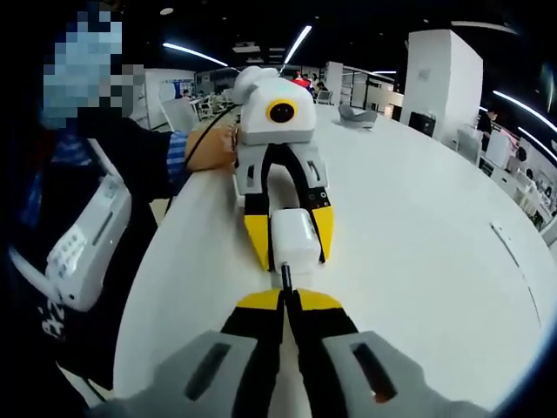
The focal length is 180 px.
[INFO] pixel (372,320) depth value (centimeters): 11.6
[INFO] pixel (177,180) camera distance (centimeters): 28.6
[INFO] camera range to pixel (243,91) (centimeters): 16.5
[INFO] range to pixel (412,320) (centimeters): 11.0
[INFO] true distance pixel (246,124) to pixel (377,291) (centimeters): 20.1
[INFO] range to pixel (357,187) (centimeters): 27.8
